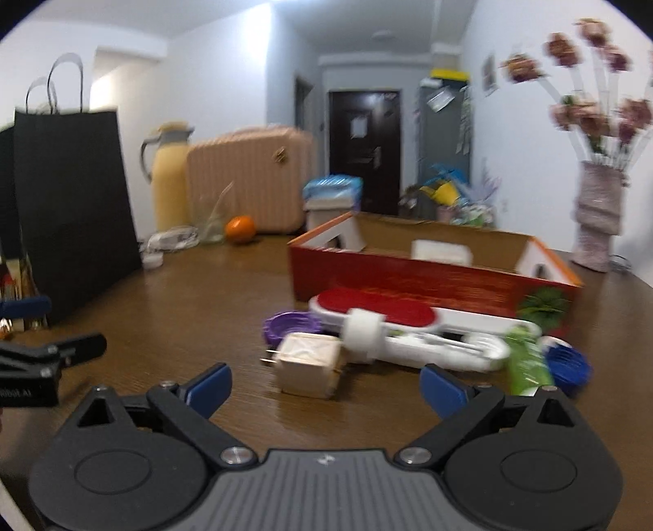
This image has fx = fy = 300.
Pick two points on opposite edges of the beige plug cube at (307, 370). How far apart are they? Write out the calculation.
Physical size ≈ 4.8 cm
Endpoints: (305, 396), (312, 333)
Size in the image = √((312 − 305)² + (396 − 333)²) = 63 px
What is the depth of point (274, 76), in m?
2.422
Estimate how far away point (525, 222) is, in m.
1.317
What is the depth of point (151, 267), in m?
0.493
